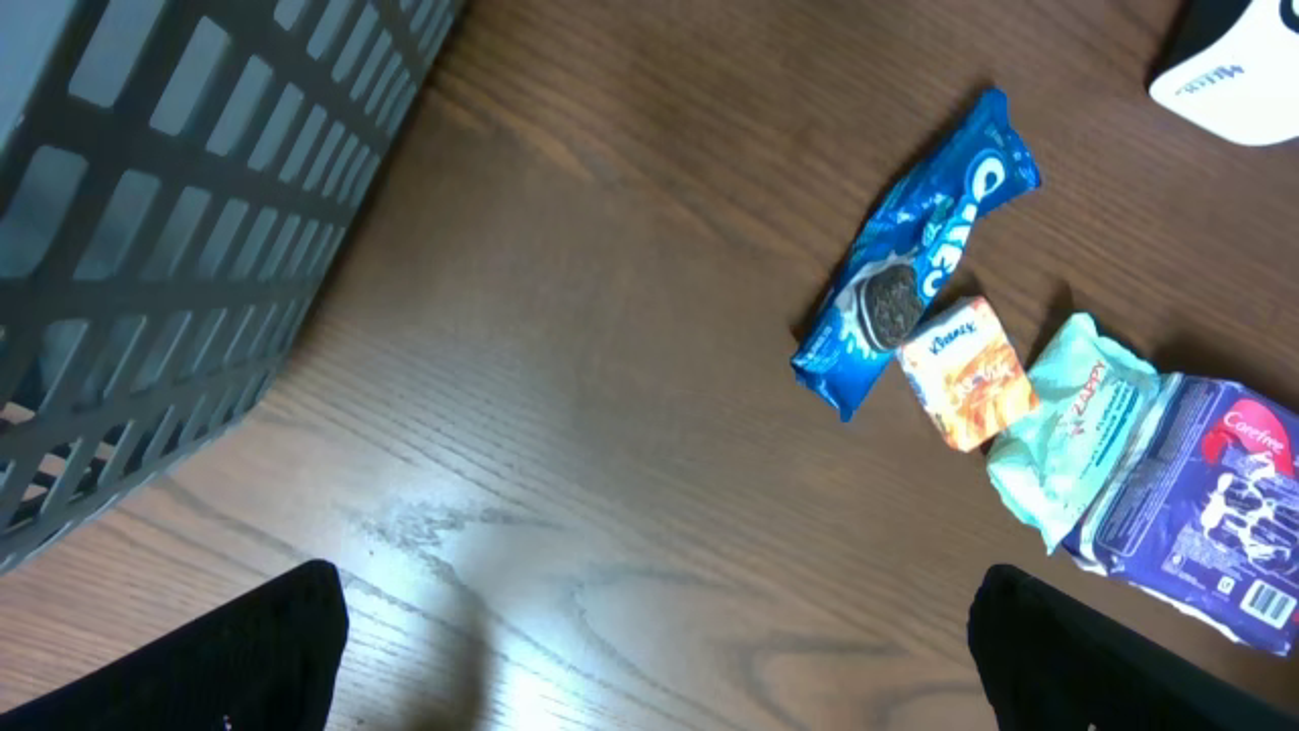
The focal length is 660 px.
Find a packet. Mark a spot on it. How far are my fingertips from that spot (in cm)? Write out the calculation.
Where the fingertips would meet: at (647, 599), depth ≈ 9.5 cm
Packet: at (981, 171), depth ≈ 34.1 cm
Ahead = object depth - fingertip depth = 34.1 - 9.5 = 24.6 cm
Right of the fingertips ≈ 17.1 cm
Down from the fingertips ≈ -13.5 cm
Total distance = sqrt(ahead^2 + right^2 + down^2) = sqrt(24.6^2 + 17.1^2 + (-13.5)^2) = 32.9 cm
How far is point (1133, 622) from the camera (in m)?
0.422
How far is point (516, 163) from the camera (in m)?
0.351
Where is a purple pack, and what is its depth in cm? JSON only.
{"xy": [1188, 526], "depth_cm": 34.9}
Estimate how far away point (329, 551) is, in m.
0.359
